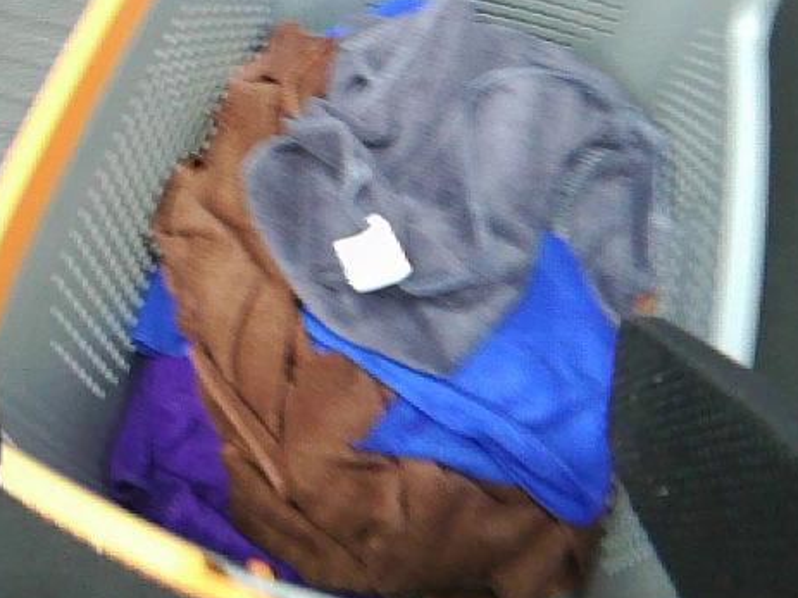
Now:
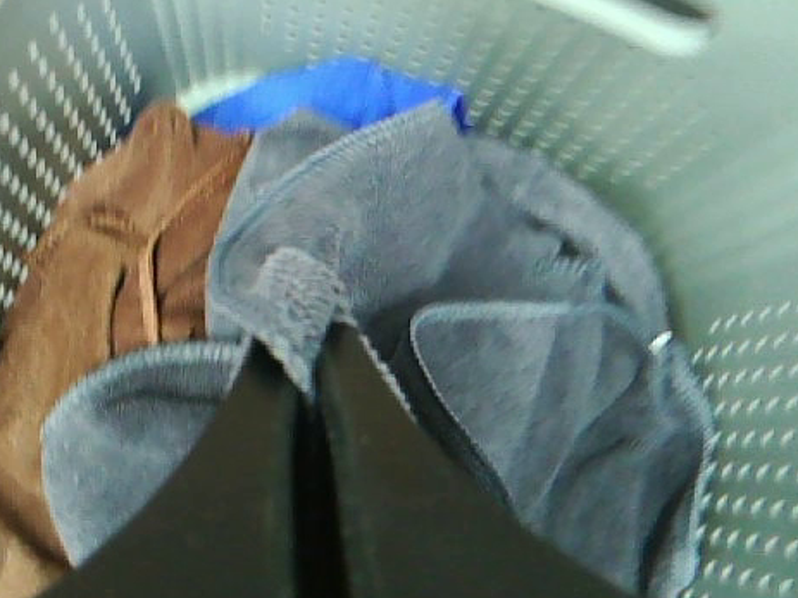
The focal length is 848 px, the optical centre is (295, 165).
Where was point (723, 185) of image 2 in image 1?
[640, 11]
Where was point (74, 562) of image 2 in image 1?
[269, 249]
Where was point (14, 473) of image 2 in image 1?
[226, 210]
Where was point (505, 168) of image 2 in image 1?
[506, 35]
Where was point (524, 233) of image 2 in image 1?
[523, 66]
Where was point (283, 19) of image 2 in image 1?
out of view
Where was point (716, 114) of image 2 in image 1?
out of view
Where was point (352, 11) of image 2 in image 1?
out of view
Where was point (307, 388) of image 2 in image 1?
on the gripper
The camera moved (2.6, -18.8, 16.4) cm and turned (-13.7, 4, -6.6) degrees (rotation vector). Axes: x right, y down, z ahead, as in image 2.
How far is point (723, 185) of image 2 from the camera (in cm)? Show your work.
Same point in image 1: (640, 11)
Lens distortion: small
Corrected for the turn = (640, 11) rotated by (13.7, -4, 6.6) degrees = (622, -164)
Parallax in y = -164 − 185 = -349 px
Pixels from centre = -164 − 165 = -329 px
Depth = (focal length × move down − pixels from centre × move ahead) ÷ parallax = (848 × (-18.8) − (-329) × 16.4) ÷ (-349) = (-15942.4 − (-5395.6)) ÷ (-349) = -10546.8 ÷ (-349) = 30.2 cm
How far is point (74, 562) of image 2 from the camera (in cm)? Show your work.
Same point in image 1: (269, 249)
Lens distortion: small
Corrected for the turn = (269, 249) rotated by (13.7, -4, 6.6) degrees = (211, 38)
Parallax in y = 38 − 562 = -524 px
Pixels from centre = 38 − 165 = -127 px
Depth = (focal length × move down − pixels from centre × move ahead) ÷ parallax = (848 × (-18.8) − (-127) × 16.4) ÷ (-524) = (-15942.4 − (-2082.8)) ÷ (-524) = -13859.6 ÷ (-524) = 26.4 cm
